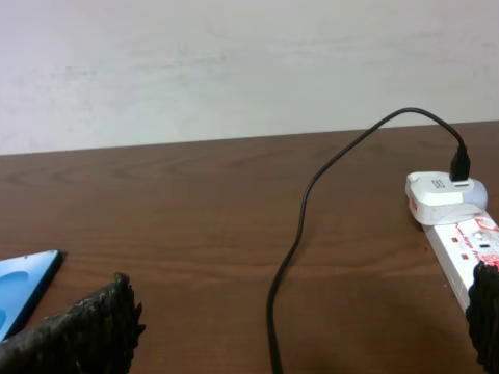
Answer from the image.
Compute the distance along the gripper's forward axis from the finger tips to the phone at pixel column 3, row 296.
Approximately 7.0 inches

teleop check: sideways distance from claw to the phone at pixel column 3, row 296?
Left 11.2 inches

